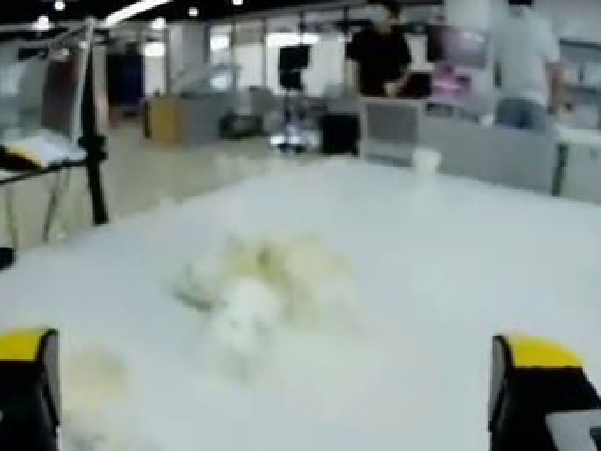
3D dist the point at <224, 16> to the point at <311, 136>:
2.30 metres
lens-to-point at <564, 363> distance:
0.08 metres
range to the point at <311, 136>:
5.21 metres
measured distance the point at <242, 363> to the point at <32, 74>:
5.98 metres
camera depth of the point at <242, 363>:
0.35 metres
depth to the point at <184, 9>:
4.80 metres
